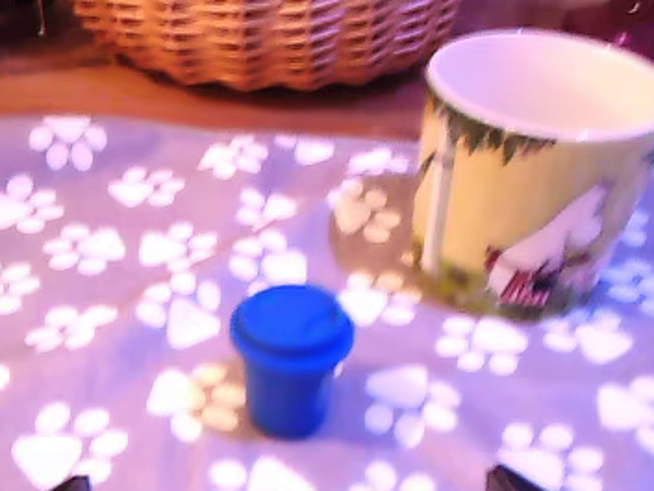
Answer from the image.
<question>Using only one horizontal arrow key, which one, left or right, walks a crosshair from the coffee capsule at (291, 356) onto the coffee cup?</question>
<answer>right</answer>
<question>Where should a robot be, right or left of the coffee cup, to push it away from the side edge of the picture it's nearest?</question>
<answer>right</answer>
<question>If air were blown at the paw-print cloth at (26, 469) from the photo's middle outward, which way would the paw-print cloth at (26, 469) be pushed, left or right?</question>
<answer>left</answer>
